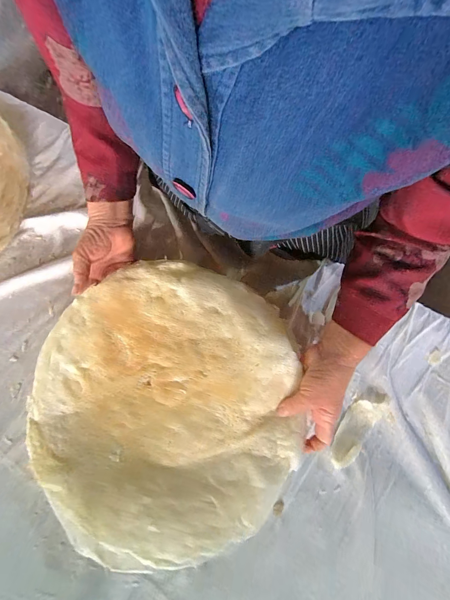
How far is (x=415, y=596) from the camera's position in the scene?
14.98 inches

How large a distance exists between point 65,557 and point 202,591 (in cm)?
18.9

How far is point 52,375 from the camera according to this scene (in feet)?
1.329

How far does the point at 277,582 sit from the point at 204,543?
0.130m

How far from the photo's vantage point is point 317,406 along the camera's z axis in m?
0.335

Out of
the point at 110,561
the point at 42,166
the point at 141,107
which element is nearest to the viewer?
the point at 141,107

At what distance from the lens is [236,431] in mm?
376

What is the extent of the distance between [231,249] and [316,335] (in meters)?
0.190

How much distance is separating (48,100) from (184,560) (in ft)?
6.063

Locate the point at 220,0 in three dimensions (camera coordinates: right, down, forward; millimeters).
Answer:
(-2, -132, 128)

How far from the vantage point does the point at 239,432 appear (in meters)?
0.377

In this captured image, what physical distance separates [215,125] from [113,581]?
0.537 metres

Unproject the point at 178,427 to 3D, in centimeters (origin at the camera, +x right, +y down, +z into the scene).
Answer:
(-6.1, 17.0, 38.5)

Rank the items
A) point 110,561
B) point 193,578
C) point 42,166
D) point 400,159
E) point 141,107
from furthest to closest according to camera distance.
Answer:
point 42,166
point 193,578
point 110,561
point 141,107
point 400,159

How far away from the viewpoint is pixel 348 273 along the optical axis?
0.370 meters

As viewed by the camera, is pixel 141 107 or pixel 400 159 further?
pixel 141 107

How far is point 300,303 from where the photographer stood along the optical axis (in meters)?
0.459

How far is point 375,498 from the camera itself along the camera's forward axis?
410mm

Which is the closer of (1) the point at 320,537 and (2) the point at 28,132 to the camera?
(1) the point at 320,537

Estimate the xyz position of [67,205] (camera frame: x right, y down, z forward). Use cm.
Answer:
(-27.2, -16.4, 49.9)

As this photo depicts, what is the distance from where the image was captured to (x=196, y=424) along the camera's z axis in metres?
0.382

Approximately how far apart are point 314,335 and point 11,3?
1.772 metres

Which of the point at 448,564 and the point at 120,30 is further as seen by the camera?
the point at 448,564
